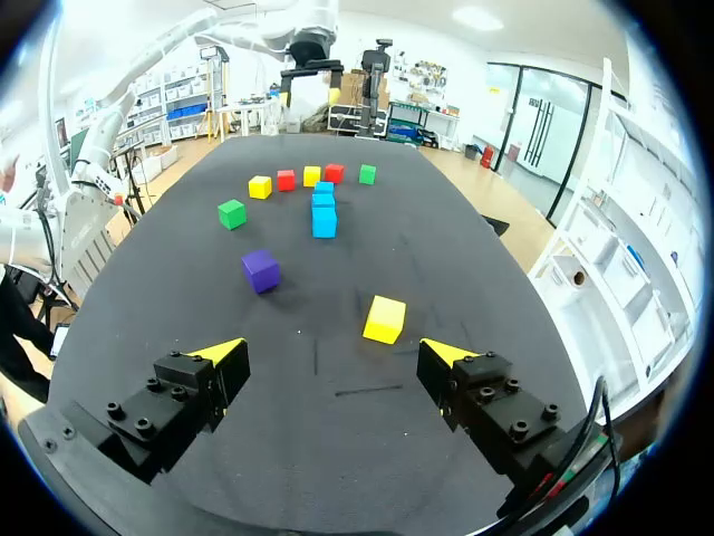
the yellow cube at x=383, y=317 depth from viewpoint = 0.6 feet
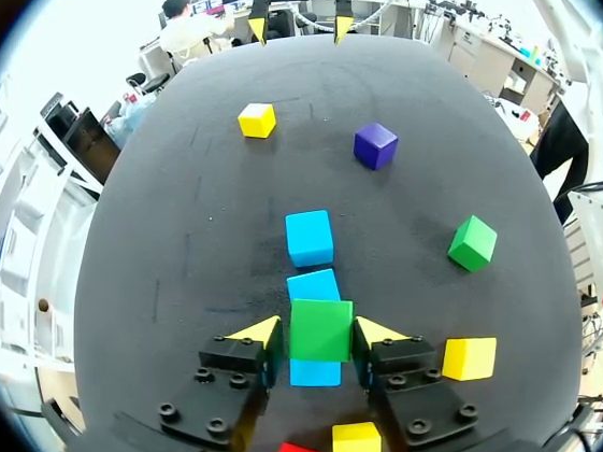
point x=476, y=149 depth from viewpoint = 0.7 feet
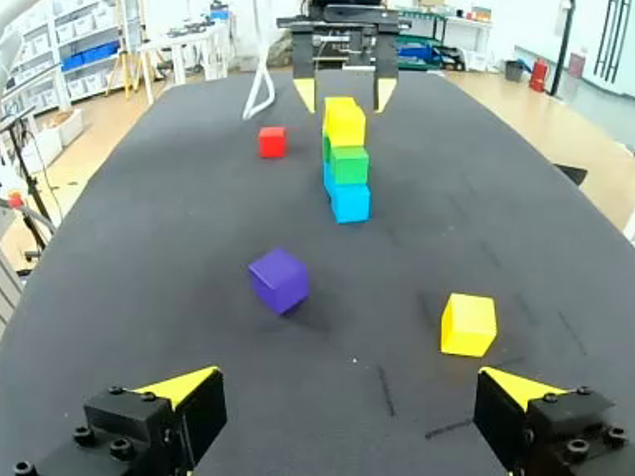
point x=207, y=20 depth from viewpoint = 7.5 feet
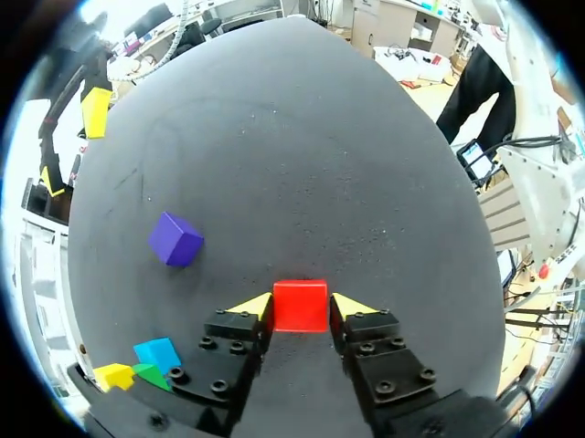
point x=215, y=120 depth from viewpoint = 0.6 feet
